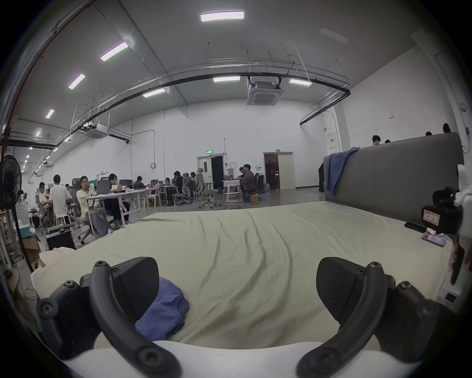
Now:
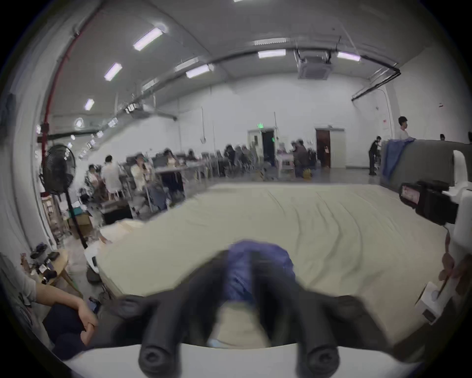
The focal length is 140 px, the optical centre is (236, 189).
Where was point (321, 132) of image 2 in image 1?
[269, 156]
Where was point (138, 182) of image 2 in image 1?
[82, 208]
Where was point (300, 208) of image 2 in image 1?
[225, 235]
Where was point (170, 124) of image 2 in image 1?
[123, 146]
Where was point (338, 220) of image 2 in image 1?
[266, 246]
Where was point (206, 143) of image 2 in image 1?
[155, 168]
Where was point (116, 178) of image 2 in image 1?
[63, 202]
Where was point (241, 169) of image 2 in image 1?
[189, 196]
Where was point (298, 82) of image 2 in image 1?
[248, 108]
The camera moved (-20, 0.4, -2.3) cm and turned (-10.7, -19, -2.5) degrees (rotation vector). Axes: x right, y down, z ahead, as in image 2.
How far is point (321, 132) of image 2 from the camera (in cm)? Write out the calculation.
In image 1: (269, 156)
Lens distortion: too large to triangulate
Depth by eye ~ 583.1 cm
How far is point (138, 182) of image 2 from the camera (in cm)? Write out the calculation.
In image 1: (82, 208)
Lens distortion: too large to triangulate
Depth by eye ~ 209.8 cm
